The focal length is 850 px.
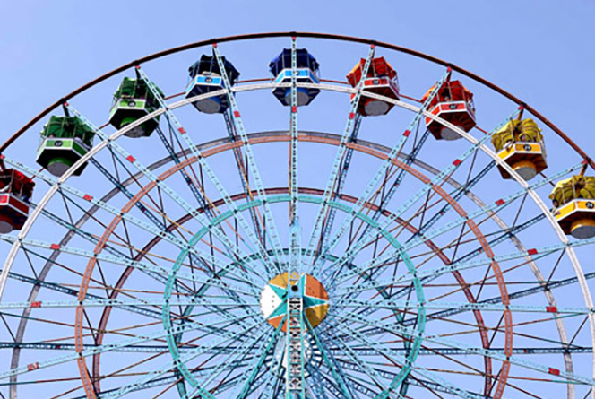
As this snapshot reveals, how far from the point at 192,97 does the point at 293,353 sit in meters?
10.2

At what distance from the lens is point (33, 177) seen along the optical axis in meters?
27.5

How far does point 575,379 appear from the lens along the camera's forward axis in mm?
23937

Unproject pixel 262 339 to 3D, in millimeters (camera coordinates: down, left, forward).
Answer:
(3909, 990, 23774)

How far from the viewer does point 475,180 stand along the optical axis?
92.2 ft

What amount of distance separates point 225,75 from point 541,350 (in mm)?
13106

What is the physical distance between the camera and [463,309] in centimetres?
2492

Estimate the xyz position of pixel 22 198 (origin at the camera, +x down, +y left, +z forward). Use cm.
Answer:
(-3, 902, 2786)

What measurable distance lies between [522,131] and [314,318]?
9.34 meters

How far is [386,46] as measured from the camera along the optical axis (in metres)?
27.8

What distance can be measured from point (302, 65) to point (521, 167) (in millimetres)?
7905

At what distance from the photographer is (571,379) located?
952 inches

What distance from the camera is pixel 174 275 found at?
79.4 ft

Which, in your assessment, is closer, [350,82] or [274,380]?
[274,380]

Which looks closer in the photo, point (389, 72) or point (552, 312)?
point (552, 312)

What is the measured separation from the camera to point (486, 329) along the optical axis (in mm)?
26606

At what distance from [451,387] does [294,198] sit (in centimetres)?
682

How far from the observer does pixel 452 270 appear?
2426cm

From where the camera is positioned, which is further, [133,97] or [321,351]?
[133,97]

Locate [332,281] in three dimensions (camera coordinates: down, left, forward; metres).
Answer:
(2.37, -1.02, 24.47)

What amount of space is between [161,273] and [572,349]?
12.5 metres
